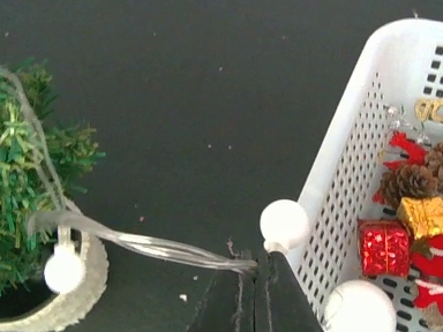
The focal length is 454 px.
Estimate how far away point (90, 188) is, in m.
0.45
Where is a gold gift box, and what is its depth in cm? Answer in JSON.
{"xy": [426, 216], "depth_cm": 33.5}
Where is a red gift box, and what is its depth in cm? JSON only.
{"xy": [383, 248], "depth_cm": 32.6}
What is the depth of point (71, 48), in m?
0.56
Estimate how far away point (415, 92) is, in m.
0.39
